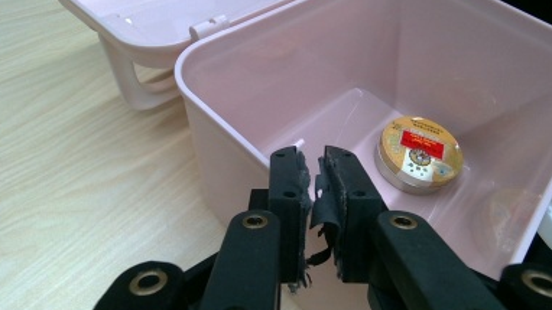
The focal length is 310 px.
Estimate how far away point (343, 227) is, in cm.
8.0
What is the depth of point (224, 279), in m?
0.056
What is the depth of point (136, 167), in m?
0.251
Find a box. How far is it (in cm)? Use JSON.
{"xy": [366, 54], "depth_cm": 29.1}
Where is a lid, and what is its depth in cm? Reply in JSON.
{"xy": [148, 15], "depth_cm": 23.6}
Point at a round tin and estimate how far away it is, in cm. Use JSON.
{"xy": [418, 155], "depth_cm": 26.0}
